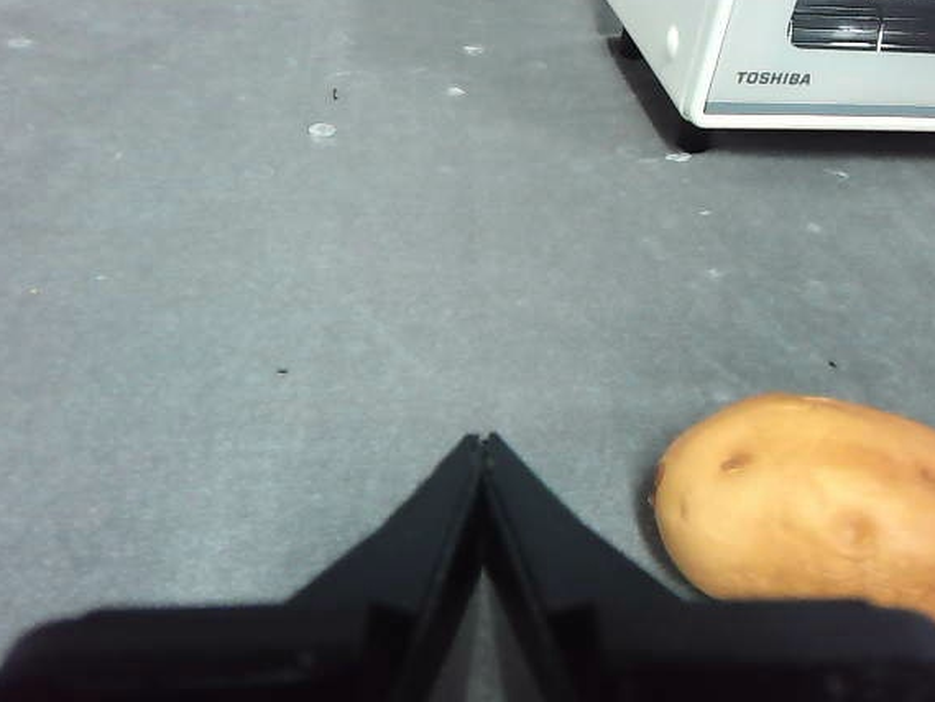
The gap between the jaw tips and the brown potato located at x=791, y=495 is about 10.2 centimeters.
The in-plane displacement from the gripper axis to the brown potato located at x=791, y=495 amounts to 7.7 centimeters right and 3.9 centimeters down.
